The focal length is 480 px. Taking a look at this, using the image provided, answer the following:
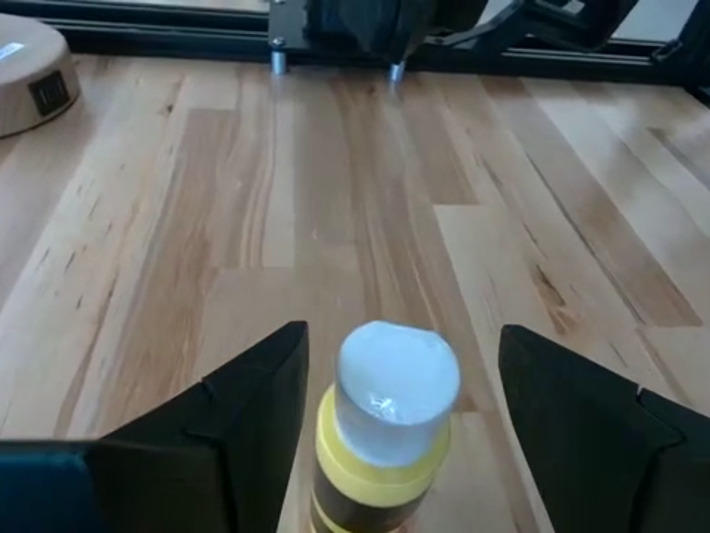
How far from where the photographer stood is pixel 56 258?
24.7cm

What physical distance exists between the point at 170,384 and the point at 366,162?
199mm

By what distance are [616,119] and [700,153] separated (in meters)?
0.07

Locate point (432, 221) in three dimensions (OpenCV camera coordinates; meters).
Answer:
(0.048, -0.028, 0.296)

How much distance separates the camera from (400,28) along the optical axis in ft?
0.40

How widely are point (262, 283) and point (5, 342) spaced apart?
11.5 centimetres

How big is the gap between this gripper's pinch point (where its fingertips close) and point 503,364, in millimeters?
21

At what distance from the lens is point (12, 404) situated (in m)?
0.19

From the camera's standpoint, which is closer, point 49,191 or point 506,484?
point 506,484

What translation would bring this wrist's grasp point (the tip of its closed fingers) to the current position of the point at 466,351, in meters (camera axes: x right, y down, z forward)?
(0.041, 0.021, 0.119)

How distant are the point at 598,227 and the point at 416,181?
0.12m

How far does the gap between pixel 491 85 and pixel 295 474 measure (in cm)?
39.3

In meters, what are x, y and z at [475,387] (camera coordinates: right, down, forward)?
(0.055, 0.055, 0.215)

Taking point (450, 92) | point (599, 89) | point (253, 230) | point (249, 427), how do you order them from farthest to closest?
point (599, 89), point (450, 92), point (253, 230), point (249, 427)

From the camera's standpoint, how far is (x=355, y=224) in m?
0.29

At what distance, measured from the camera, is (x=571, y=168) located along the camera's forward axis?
0.35 meters

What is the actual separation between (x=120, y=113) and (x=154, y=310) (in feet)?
0.64

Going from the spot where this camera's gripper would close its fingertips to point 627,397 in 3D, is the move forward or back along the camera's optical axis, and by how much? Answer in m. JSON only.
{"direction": "back", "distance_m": 0.039}

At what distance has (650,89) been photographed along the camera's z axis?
1.568 feet

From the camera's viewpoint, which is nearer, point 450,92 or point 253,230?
point 253,230

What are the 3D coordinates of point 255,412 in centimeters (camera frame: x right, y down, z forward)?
(-1.5, 2.1, 7.0)

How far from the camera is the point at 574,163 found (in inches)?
14.22

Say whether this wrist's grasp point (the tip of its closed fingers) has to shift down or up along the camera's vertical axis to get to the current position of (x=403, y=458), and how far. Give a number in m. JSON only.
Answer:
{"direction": "down", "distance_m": 0.024}

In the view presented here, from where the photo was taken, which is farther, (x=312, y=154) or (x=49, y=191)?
(x=312, y=154)

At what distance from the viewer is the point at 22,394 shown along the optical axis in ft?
0.64

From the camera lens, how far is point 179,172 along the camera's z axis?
0.31 m

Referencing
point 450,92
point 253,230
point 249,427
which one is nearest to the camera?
point 249,427
